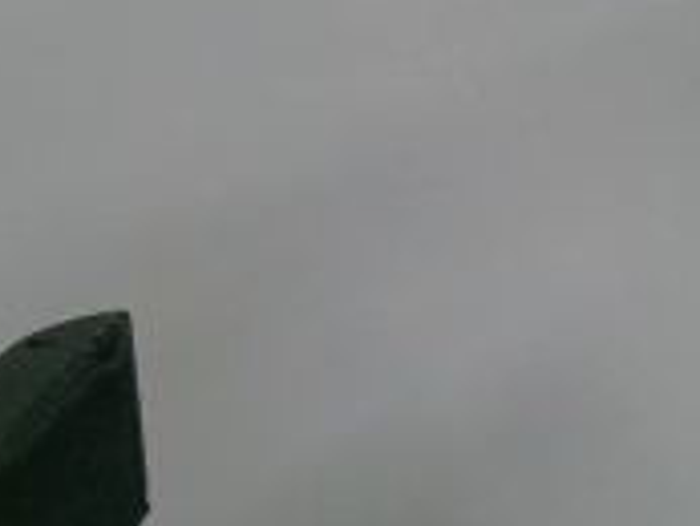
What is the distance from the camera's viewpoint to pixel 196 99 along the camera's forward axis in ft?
0.668

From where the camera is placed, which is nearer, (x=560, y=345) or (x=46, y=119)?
(x=560, y=345)

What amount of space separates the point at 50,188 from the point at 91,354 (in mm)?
109

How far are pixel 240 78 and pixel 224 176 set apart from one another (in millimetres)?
31

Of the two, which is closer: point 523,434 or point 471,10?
point 523,434

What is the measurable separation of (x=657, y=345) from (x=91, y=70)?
0.141 m

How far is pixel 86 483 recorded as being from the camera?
0.085 meters

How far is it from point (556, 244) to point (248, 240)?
0.063m

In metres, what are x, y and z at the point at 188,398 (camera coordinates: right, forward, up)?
(-0.029, 0.157, -0.024)

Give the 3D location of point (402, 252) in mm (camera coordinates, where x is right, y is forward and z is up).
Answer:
(11, 177, 2)

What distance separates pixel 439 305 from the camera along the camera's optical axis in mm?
169

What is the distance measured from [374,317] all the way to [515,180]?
4.7 cm

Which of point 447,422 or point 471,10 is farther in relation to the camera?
point 471,10

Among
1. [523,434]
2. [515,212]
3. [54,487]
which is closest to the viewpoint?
[54,487]

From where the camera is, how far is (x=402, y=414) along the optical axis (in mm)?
155

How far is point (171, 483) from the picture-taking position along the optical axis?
148 millimetres

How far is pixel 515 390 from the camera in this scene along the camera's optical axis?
0.518 feet

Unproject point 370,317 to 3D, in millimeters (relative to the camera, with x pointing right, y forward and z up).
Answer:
(4, 167, -11)

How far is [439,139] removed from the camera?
196 millimetres

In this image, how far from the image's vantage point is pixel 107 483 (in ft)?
0.291

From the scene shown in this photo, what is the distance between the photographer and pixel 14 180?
0.189 metres

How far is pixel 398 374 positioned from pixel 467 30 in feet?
0.326

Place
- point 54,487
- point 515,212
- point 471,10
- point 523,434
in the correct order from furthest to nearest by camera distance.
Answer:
1. point 471,10
2. point 515,212
3. point 523,434
4. point 54,487
